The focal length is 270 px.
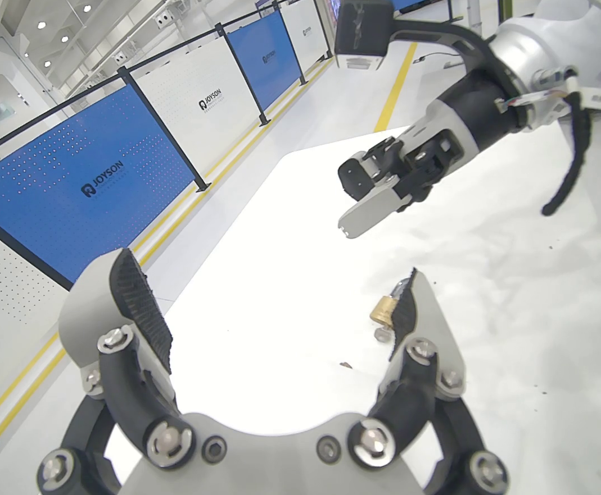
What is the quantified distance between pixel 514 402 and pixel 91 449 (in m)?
0.29

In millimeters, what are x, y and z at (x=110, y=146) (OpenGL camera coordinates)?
(-1458, 786, -1959)

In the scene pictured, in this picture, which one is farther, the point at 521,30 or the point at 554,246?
the point at 554,246

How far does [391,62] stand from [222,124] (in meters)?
2.16

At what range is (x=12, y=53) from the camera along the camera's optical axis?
3274mm

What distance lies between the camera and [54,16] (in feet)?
11.69

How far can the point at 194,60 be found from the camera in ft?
8.50

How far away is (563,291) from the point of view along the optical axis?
267mm

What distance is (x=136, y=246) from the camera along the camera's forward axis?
2.18 meters

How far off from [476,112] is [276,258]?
345 mm

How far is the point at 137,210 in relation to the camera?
7.083ft

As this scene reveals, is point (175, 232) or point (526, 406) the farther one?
point (175, 232)

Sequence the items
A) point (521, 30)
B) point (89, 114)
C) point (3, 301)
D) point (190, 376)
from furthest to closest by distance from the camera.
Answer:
point (89, 114) → point (3, 301) → point (190, 376) → point (521, 30)

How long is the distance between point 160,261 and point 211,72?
2104 mm

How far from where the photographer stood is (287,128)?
3067 millimetres

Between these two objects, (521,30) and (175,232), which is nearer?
(521,30)

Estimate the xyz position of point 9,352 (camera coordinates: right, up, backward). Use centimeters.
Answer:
(-184.0, -65.7, -142.8)

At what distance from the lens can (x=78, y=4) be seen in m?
3.73

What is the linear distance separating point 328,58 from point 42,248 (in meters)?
4.85

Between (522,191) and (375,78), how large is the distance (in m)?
3.33

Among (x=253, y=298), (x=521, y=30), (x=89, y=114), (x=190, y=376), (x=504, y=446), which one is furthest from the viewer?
(x=89, y=114)

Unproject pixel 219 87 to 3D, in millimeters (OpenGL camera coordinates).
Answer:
(-868, 1722, -2874)

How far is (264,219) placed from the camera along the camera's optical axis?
582mm
